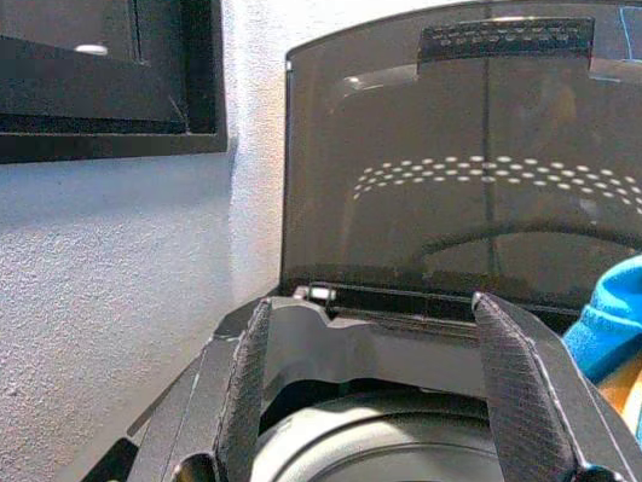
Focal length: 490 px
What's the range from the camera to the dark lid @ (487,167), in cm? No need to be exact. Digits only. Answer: 48
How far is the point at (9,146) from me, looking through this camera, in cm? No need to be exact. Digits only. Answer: 37
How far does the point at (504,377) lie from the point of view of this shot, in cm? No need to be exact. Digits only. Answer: 9
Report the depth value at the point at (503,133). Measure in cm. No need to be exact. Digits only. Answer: 47
